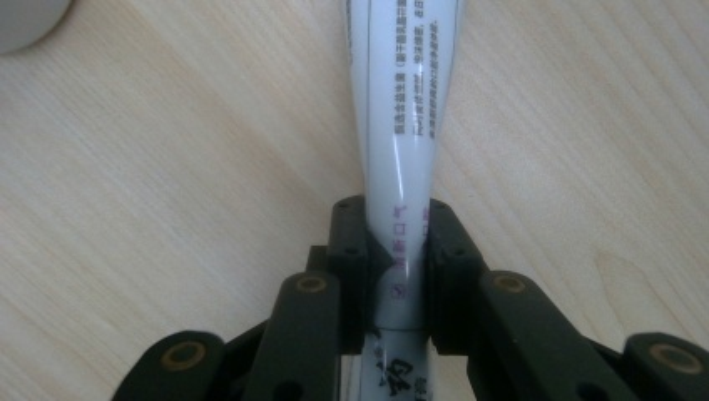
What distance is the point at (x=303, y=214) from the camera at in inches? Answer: About 5.5 inches
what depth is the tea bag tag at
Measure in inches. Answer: No tea bag tag visible
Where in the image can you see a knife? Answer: Knife not visible
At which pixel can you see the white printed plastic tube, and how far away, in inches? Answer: (x=402, y=109), 3.1 inches
